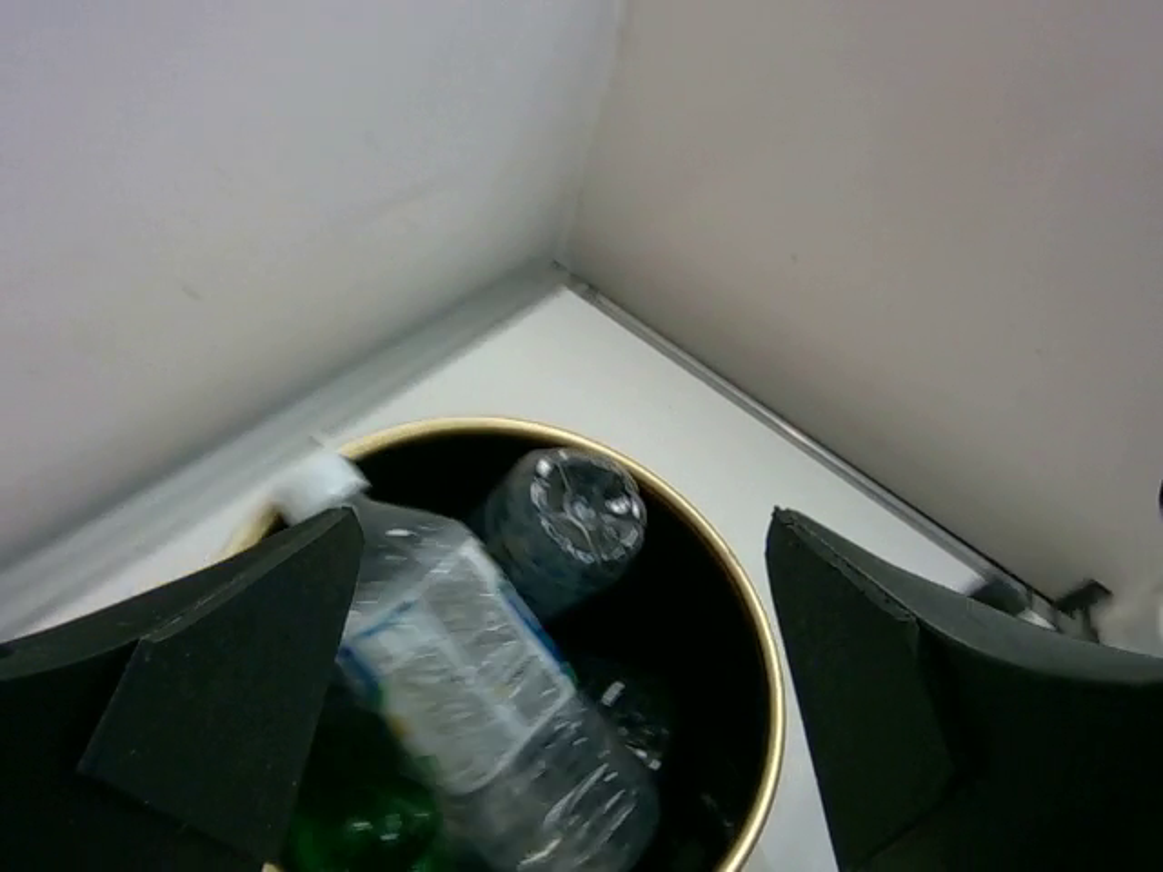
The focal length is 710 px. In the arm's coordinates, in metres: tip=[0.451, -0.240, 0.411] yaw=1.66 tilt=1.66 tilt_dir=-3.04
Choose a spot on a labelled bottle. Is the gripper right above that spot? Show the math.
Labelled bottle: pixel (464, 700)
Where the gripper would land: (474, 781)
Offset right in the picture ≈ -0.008 m
Offset up in the picture ≈ 0.021 m
Picture right, in the arm's axes = (cos(yaw), sin(yaw)) = (cos(1.66), sin(1.66)) = (-0.089, 0.996)
Picture up, in the arm's axes = (-sin(yaw), cos(yaw)) = (-0.996, -0.089)
Move = offset right · picture right + offset up · picture up = -0.008 · (-0.089, 0.996) + 0.021 · (-0.996, -0.089) = (-0.020, -0.010) m
Target = tip + move = (0.451, -0.240) + (-0.020, -0.010) = (0.431, -0.250) m
Length of the move = √((-0.020)² + (-0.010)²) = 0.022 m
Lined up (within 0.02 m)? 0.022 ≥ 0.02, so no
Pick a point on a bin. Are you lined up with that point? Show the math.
Bin: pixel (760, 636)
Where the gripper would land: (474, 781)
Offset right in the picture ≈ 0.114 m
Offset up in the picture ≈ 0.062 m
Picture right, in the arm's axes = (cos(yaw), sin(yaw)) = (cos(1.66), sin(1.66)) = (-0.089, 0.996)
Picture up, in the arm's axes = (-sin(yaw), cos(yaw)) = (-0.996, -0.089)
Move = offset right · picture right + offset up · picture up = 0.114 · (-0.089, 0.996) + 0.062 · (-0.996, -0.089) = (-0.072, 0.108) m
Target = tip + move = (0.451, -0.240) + (-0.072, 0.108) = (0.379, -0.132) m
Length of the move = √((-0.072)² + 0.108²) = 0.130 m
Lined up (within 0.02 m)? 0.130 ≥ 0.02, so no
